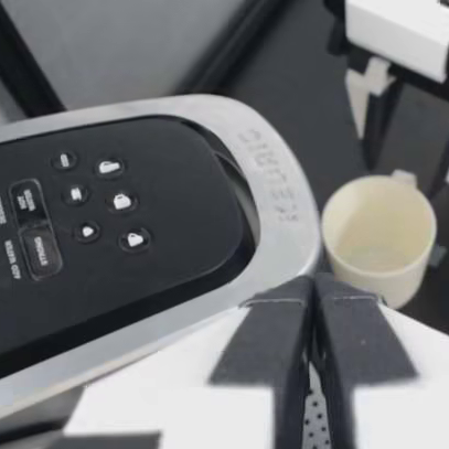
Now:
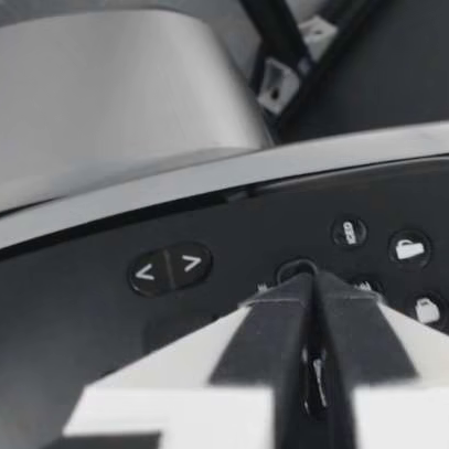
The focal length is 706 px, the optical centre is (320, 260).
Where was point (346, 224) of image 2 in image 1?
[63, 155]
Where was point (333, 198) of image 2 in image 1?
[54, 143]
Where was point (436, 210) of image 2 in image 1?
[129, 144]
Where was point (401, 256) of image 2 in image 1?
[102, 171]
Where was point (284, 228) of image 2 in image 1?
[16, 163]
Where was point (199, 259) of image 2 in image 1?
out of view
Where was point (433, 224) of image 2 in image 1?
[127, 152]
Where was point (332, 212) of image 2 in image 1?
[52, 149]
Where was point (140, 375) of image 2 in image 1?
on the gripper
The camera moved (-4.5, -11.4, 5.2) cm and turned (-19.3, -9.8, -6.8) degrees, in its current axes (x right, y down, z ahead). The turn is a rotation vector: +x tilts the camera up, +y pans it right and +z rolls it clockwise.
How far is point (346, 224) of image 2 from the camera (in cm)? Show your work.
In image 1: (63, 155)
Lens distortion: small
Without the rotation = (63, 155) rotated by (19.3, 9.8, 6.8) degrees = (201, -126)
Parallax in y = -126 - 224 = -350 px
Pixels from centre = -126 - 260 = -386 px
Depth = (focal length * move down - pixels from centre * move ahead) / parallax = (706 * (-11.4) - (-386) * 5.2) / (-350) = (-8048.4 - (-2007.2)) / (-350) = -6041.2 / (-350) = 17.3 cm
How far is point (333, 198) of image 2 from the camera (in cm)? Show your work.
In image 1: (54, 143)
Lens distortion: small
Without the rotation = (54, 143) rotated by (19.3, 9.8, 6.8) degrees = (192, -141)
Parallax in y = -141 - 198 = -339 px
Pixels from centre = -141 - 260 = -401 px
Depth = (focal length * move down - pixels from centre * move ahead) / parallax = (706 * (-11.4) - (-401) * 5.2) / (-339) = (-8048.4 - (-2085.2)) / (-339) = -5963.2 / (-339) = 17.6 cm
